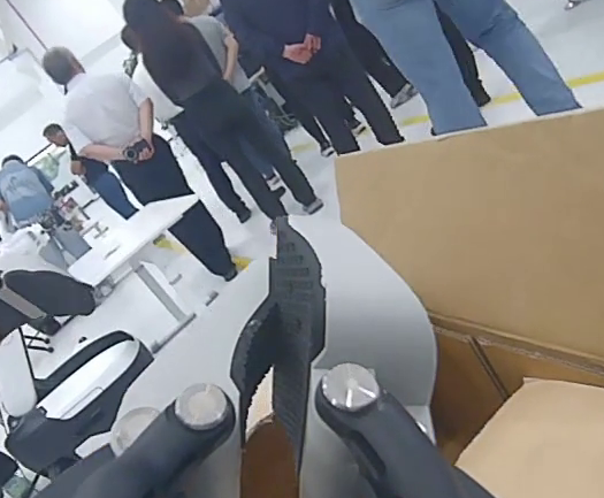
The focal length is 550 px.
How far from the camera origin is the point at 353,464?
8.1 cm

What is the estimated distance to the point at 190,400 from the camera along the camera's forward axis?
0.271ft

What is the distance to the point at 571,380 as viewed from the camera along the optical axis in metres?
0.271

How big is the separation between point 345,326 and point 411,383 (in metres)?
0.015

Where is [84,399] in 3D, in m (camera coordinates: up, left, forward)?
(-0.597, 0.877, 2.125)

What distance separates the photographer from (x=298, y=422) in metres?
0.106

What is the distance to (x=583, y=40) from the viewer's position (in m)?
3.050

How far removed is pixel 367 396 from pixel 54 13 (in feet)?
24.132

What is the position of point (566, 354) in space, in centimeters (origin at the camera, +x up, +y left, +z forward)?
(-5.2, -12.8, 27.2)

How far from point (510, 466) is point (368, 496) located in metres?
0.205

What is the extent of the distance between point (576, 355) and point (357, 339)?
21.1cm

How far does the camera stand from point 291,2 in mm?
2596

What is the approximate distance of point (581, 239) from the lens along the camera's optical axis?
25.2 cm

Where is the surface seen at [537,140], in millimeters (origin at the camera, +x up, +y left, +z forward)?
(52, -111, 268)

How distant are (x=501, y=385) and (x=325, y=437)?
0.964 feet

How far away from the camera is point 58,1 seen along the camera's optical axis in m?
6.239

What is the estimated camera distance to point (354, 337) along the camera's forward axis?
0.097 m
